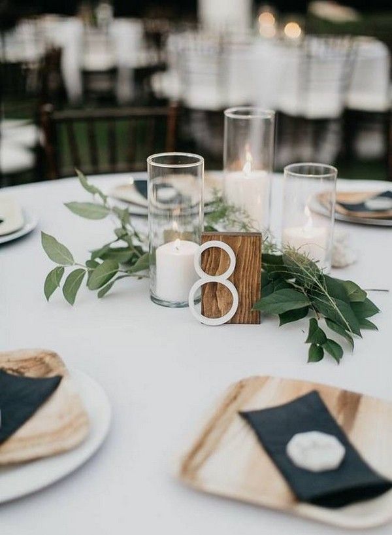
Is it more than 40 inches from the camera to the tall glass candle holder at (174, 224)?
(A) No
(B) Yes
B

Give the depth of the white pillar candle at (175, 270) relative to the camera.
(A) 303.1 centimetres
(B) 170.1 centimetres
B

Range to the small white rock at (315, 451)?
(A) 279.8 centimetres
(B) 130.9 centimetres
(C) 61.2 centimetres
B

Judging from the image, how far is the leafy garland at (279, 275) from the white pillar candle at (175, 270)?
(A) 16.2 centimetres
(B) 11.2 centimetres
A

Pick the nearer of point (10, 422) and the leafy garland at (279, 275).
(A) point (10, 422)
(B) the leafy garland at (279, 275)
A

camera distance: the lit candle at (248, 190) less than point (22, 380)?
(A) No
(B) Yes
A

